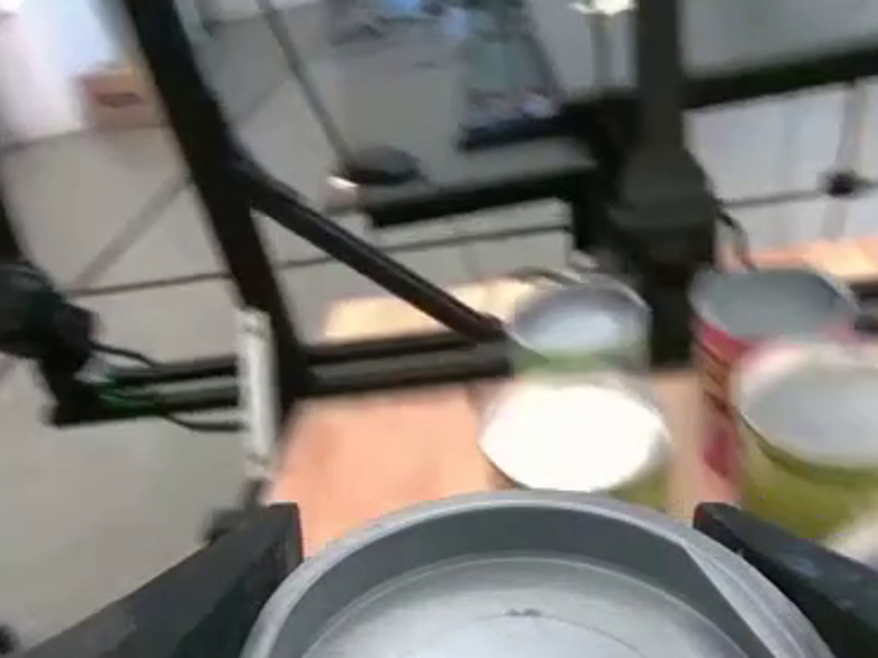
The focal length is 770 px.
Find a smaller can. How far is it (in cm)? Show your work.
Pixel: (572, 430)
Edges: (482, 419), (671, 450)
Size in the image = √((671 - 482)² + (450 - 419)²) = 192 px
Actual size ≈ 7.0 cm
Depth = focal length · actual size / size in the image = 770 · 7.0 / 192 = 28.1 cm
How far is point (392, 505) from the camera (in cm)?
61.0
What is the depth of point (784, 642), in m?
0.08
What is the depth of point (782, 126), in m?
2.79
